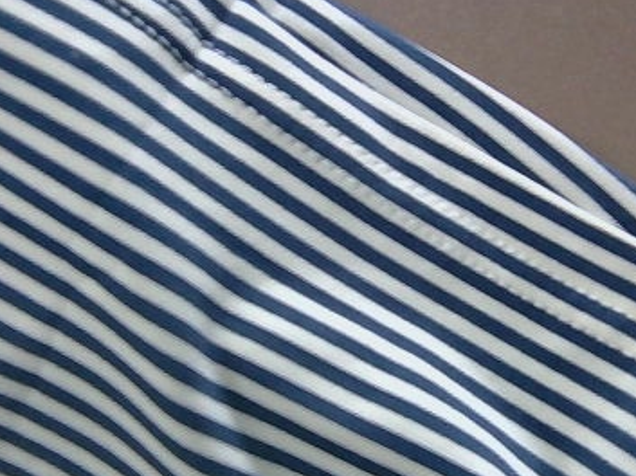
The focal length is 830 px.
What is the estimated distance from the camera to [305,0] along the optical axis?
17.5 centimetres

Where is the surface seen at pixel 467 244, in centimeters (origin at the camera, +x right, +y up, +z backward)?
(3.0, -0.1, -16.3)

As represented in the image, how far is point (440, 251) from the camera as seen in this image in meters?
0.164

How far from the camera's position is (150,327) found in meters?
0.164

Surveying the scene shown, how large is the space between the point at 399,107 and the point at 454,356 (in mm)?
51

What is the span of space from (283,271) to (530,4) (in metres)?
0.073

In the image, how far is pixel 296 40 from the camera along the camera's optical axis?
0.568ft

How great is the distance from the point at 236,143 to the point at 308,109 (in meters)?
0.016

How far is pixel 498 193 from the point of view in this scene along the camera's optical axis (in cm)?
16.3

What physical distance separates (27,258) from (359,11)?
0.275 feet

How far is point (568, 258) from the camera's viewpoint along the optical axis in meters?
0.161

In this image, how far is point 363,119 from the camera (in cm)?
16.7

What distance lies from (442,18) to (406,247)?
0.047 metres

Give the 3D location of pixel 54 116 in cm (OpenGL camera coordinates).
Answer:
(-5.3, 2.4, -17.2)

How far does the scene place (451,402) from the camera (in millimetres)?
157

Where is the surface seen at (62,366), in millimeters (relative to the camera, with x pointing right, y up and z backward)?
(-51, -26, -168)

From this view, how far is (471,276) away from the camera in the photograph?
0.164 metres

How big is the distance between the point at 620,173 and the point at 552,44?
0.030 m
